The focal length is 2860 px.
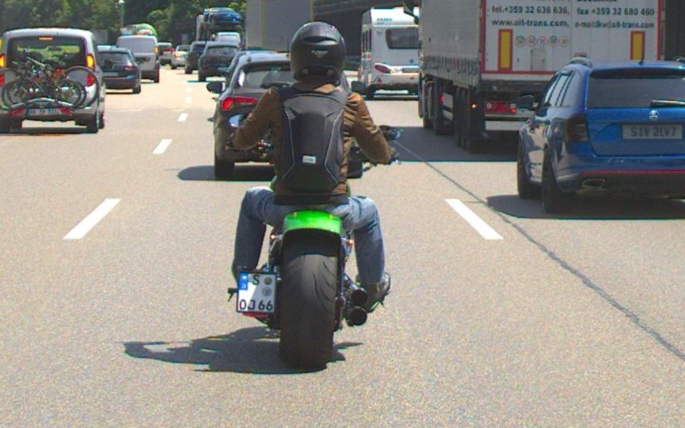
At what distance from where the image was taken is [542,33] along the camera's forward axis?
41.3 metres

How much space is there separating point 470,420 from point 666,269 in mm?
8413

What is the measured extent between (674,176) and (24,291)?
362 inches

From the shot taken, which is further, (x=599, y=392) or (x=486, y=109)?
(x=486, y=109)

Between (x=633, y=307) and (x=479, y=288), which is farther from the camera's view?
(x=479, y=288)

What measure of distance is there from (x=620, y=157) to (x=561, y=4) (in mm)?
13209

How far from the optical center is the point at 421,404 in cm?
1241

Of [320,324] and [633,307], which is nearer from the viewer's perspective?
[320,324]

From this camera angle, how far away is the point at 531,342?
15114 mm

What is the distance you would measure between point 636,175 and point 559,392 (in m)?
12.9

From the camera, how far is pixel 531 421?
11.9 meters

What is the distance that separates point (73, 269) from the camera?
19.5 meters

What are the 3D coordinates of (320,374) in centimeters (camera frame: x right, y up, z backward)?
(-10, -72, -1293)

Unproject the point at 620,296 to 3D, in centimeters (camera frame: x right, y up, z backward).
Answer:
(176, -52, -1814)

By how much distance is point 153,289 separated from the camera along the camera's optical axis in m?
18.2

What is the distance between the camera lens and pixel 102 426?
11618 mm

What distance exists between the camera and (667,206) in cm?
2760

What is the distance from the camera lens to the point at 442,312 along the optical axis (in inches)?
653

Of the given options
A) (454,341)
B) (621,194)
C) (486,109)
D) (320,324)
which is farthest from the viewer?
(486,109)

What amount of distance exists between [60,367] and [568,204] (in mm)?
14882

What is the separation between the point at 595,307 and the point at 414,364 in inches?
136

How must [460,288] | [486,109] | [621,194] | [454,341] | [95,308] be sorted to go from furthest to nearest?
[486,109] > [621,194] > [460,288] > [95,308] > [454,341]

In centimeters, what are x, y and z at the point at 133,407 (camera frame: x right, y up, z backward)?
(-89, -82, -1222)
